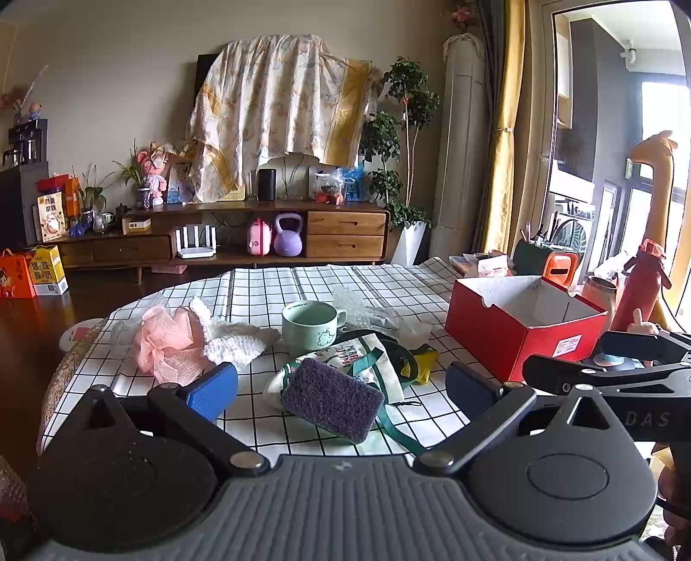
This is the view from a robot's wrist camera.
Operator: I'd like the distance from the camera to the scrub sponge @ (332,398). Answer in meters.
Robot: 0.348 m
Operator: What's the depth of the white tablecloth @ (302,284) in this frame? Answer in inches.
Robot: 30.5 in
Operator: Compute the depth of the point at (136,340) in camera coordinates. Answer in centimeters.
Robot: 38.8 cm
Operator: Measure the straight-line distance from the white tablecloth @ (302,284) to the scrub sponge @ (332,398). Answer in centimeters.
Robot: 45.3 cm
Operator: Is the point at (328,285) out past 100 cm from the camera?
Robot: No
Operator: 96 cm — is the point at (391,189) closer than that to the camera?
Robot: No
